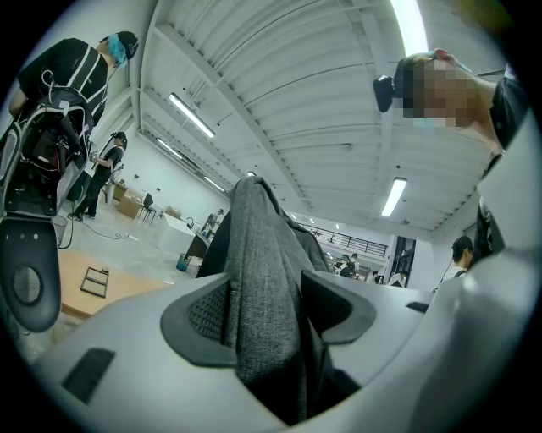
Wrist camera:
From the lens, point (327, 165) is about 207 cm away.
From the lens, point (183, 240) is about 237 cm away.
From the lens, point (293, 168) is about 261 cm away.
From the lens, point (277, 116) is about 159 cm away.
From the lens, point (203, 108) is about 187 cm away.
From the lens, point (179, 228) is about 238 cm away.
